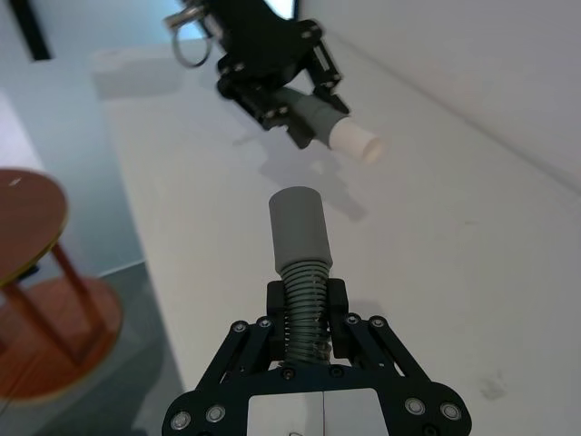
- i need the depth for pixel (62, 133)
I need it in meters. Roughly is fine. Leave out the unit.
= 0.89
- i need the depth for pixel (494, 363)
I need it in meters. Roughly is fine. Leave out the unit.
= 0.28
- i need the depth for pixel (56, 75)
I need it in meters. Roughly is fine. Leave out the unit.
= 0.82
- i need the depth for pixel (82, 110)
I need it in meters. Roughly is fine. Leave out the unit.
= 0.88
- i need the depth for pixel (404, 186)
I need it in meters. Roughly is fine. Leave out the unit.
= 0.44
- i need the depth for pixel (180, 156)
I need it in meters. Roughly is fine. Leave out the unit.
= 0.47
